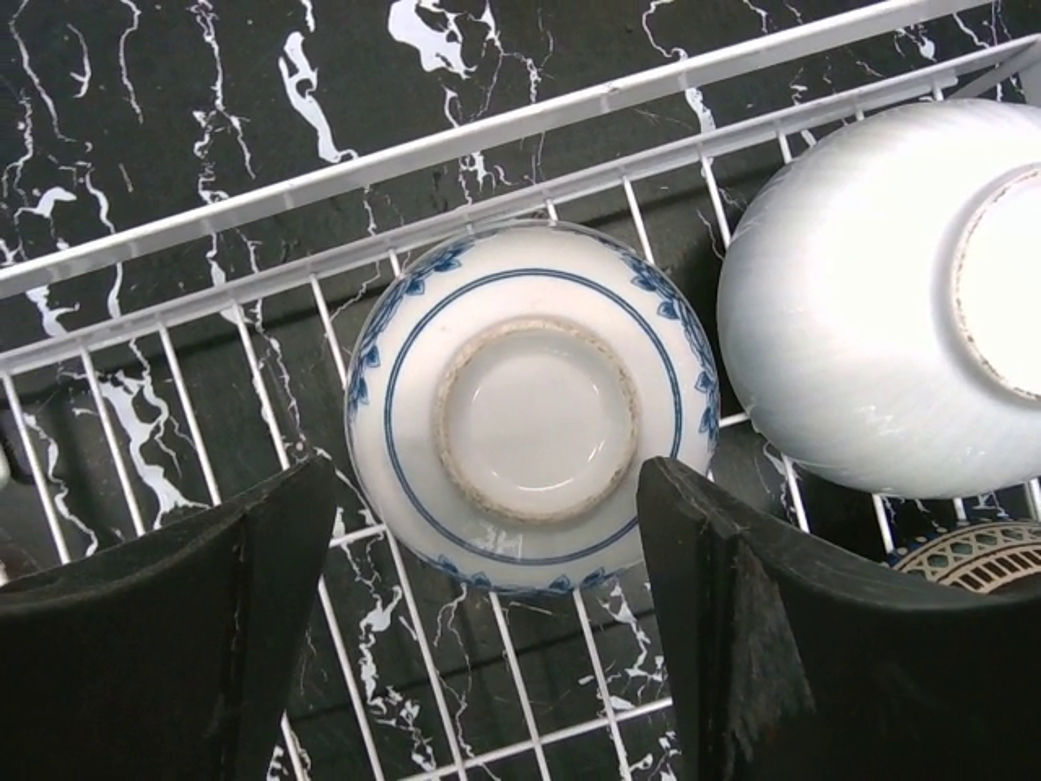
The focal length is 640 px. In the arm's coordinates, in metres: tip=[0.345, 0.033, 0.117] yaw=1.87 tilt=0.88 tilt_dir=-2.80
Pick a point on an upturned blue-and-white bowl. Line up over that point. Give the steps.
Upturned blue-and-white bowl: pixel (534, 407)
Spot straight below the gripper: (486, 468)
Error right in the image ~ 0.011 m
Error up in the image ~ 0.014 m
Image right, in the arm's axes = (cos(yaw), sin(yaw)) = (cos(1.87), sin(1.87)) = (-0.295, 0.956)
Image up, in the arm's axes = (-sin(yaw), cos(yaw)) = (-0.956, -0.295)
Move = error right * image right + error up * image up = 0.011 * (-0.295, 0.956) + 0.014 * (-0.956, -0.295) = (-0.017, 0.006) m
Goal = tip + move = (0.345, 0.033) + (-0.017, 0.006) = (0.328, 0.039) m
Distance to move = sqrt((-0.017)**2 + 0.006**2) = 0.018 m
Lined up already (within 0.02 m)? 0.018 < 0.02, so yes
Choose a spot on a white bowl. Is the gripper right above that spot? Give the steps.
White bowl: pixel (862, 309)
Spot straight below the gripper: (486, 468)
Error right in the image ~ 0.091 m
Error up in the image ~ 0.039 m
Image right, in the arm's axes = (cos(yaw), sin(yaw)) = (cos(1.87), sin(1.87)) = (-0.295, 0.956)
Image up, in the arm's axes = (-sin(yaw), cos(yaw)) = (-0.956, -0.295)
Move = error right * image right + error up * image up = 0.091 * (-0.295, 0.956) + 0.039 * (-0.956, -0.295) = (-0.064, 0.075) m
Goal = tip + move = (0.345, 0.033) + (-0.064, 0.075) = (0.281, 0.108) m
Distance to move = sqrt((-0.064)**2 + 0.075**2) = 0.099 m
Lined up (within 0.02 m)? 0.099 >= 0.02, so no
